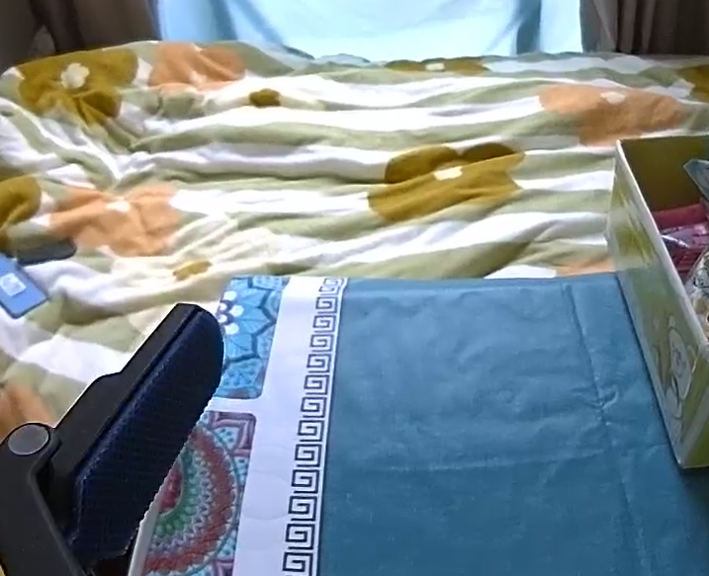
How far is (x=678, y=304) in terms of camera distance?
0.383 m

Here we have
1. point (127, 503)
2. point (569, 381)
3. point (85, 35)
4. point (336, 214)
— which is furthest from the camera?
point (85, 35)

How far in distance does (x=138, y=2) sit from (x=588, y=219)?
1.255m

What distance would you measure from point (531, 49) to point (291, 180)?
94.3 centimetres

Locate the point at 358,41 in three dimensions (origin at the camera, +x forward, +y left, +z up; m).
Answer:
(1.593, 0.002, 0.675)

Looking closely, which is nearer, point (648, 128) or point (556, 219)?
point (556, 219)

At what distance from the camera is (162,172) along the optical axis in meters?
1.151

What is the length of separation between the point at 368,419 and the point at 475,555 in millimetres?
147

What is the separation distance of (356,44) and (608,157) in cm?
86.5

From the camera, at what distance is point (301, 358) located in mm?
558

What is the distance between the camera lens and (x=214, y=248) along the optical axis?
3.197 feet

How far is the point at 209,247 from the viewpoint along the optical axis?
3.206 ft

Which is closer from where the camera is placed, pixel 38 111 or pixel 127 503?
pixel 127 503

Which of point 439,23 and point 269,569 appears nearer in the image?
point 269,569

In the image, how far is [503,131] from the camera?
108.4cm

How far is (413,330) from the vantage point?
56.7 centimetres

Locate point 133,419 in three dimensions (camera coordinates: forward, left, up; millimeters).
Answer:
(93, 36, -22)

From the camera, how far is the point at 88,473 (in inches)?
3.16

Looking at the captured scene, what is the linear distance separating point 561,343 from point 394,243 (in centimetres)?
43.1

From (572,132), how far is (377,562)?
0.916m

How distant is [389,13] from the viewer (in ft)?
5.058

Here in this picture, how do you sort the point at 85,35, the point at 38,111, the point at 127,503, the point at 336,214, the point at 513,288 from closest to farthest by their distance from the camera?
1. the point at 127,503
2. the point at 513,288
3. the point at 336,214
4. the point at 38,111
5. the point at 85,35

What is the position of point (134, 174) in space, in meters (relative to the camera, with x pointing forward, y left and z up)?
(1.158, 0.446, 0.203)
